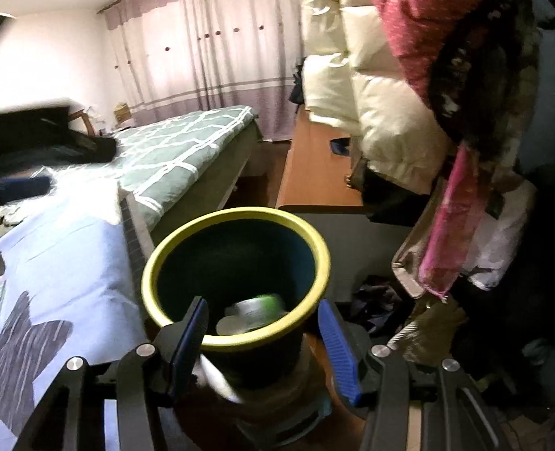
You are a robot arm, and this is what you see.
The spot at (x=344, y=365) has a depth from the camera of 7.4 cm.
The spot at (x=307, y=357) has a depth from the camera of 44.1 cm.
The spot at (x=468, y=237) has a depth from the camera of 18.7 cm.
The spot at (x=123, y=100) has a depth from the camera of 272.3 cm.
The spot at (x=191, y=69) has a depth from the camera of 250.5 cm.
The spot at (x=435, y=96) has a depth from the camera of 16.1 cm.
